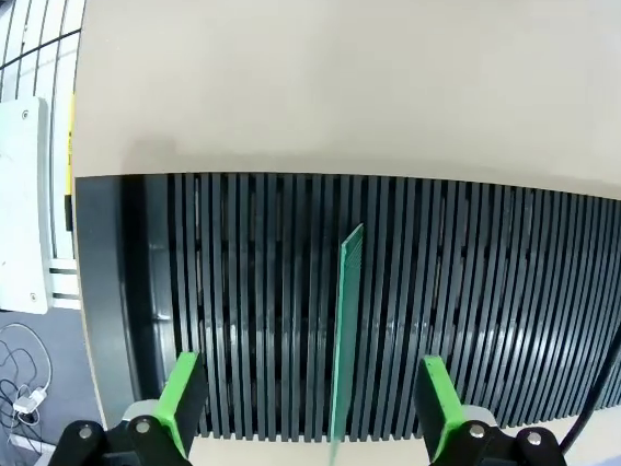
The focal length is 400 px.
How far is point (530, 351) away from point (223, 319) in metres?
0.21

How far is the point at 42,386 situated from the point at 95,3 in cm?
156.7

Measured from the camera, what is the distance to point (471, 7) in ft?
0.73

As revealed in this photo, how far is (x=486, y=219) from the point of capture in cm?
22.3

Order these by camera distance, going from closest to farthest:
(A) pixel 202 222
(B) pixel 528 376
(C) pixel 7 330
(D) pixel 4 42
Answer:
(A) pixel 202 222 → (B) pixel 528 376 → (D) pixel 4 42 → (C) pixel 7 330

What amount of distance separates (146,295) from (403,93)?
0.20m

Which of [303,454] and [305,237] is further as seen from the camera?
[303,454]

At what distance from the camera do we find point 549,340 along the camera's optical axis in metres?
0.24

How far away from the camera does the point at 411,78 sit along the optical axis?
0.23 meters

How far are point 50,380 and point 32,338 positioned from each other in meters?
0.18

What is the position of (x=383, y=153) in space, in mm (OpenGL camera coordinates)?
(45, 49, -237)

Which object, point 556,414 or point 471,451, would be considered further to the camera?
point 556,414

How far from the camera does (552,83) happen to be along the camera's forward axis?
0.758 ft

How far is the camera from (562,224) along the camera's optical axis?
0.23 m

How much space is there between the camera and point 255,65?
227 mm

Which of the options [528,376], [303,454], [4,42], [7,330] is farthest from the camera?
[7,330]

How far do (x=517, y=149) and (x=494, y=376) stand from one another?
0.16 m

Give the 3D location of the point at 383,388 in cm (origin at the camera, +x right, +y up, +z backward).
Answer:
(4.8, -10.1, -23.9)

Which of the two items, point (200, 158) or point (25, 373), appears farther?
point (25, 373)

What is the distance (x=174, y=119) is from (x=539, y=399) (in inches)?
12.90

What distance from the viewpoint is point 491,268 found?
22.7 centimetres

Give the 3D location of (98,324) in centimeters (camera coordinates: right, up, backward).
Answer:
(-12.4, -5.2, -20.1)

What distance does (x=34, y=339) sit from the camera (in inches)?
46.87
